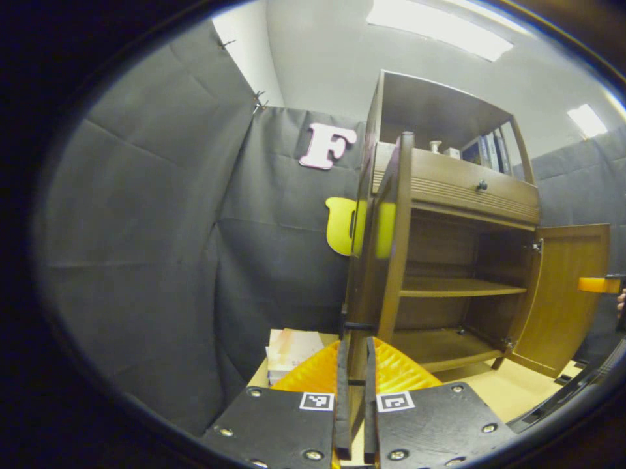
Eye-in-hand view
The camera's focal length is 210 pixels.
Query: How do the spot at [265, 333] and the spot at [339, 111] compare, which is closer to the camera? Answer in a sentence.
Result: That would be the spot at [265, 333].
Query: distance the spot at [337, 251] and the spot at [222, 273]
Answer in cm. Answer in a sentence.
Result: It comes to 57.7 cm.
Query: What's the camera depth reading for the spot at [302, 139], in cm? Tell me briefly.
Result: About 109.8 cm.
